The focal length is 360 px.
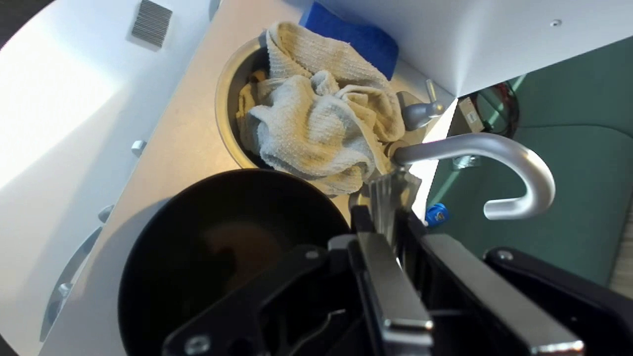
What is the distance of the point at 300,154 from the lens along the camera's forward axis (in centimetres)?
32.7

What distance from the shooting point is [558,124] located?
1.495 meters

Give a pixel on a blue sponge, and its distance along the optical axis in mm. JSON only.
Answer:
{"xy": [351, 37], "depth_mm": 375}

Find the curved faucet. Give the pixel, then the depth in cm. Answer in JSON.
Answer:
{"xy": [519, 158], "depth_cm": 28.3}

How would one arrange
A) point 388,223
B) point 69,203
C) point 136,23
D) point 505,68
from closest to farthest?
point 388,223, point 505,68, point 69,203, point 136,23

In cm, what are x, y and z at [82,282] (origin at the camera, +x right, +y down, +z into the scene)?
(-18.6, 8.1, 28.7)

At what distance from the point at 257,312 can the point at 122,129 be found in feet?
2.393

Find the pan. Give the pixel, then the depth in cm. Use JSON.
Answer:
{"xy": [173, 246], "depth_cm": 27.3}

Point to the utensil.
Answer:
(388, 198)

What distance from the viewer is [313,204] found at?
0.280 meters

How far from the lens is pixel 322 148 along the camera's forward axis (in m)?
0.336

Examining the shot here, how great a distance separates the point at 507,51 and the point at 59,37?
29.34 inches

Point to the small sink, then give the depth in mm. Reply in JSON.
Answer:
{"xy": [224, 108], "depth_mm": 340}

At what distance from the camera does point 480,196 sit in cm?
155.6

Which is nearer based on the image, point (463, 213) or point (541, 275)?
point (541, 275)

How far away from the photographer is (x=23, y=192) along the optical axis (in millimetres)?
637

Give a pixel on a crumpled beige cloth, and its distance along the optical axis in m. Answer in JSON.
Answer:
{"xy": [321, 119], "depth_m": 0.334}

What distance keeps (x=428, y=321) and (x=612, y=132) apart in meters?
1.668

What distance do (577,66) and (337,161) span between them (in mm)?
1720

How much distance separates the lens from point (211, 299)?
29.7 cm

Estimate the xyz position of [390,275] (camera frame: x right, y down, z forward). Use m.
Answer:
(0.020, 0.026, 0.098)

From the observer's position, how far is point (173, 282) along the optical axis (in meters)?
0.279

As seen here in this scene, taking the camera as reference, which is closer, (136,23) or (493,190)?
(136,23)
